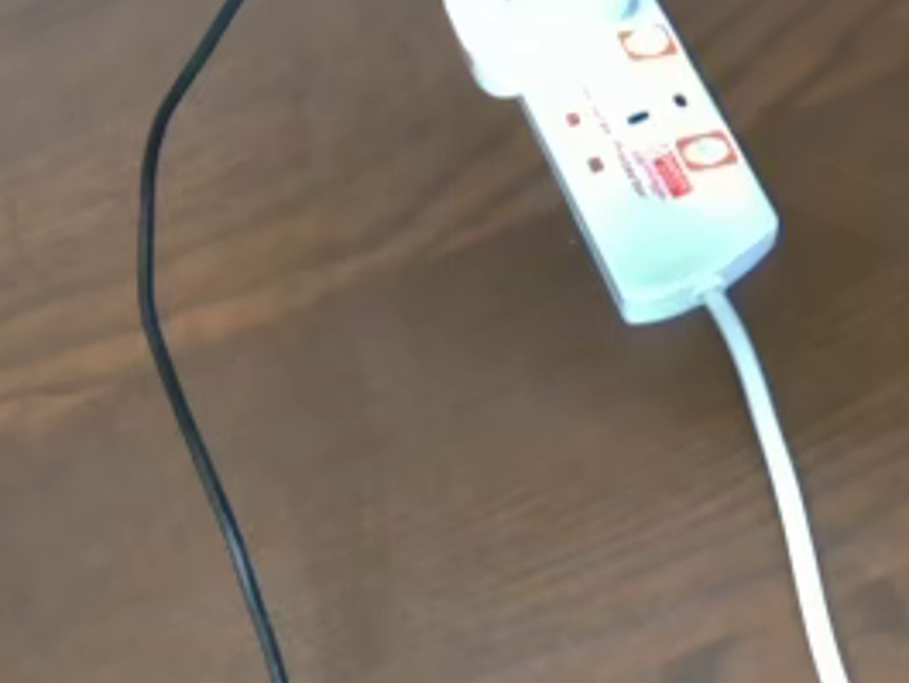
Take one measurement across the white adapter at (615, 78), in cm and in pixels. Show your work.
Actual span ~ 6.6 cm
Opposite edges: (534, 125), (680, 41)
Span in pixels = sqrt((680 - 534)**2 + (125 - 41)**2) = 168 px
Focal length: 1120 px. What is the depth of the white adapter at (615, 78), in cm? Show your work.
Distance = focal length * actual span / span in pixels = 1120 * 6.6 / 168 = 44.0 cm
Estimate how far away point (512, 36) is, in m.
0.409
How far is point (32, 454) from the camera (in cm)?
45.9
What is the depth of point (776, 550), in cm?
38.7
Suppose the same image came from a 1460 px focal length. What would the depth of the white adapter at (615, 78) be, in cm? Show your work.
Distance = focal length * actual span / span in pixels = 1460 * 6.6 / 168 = 57.4 cm
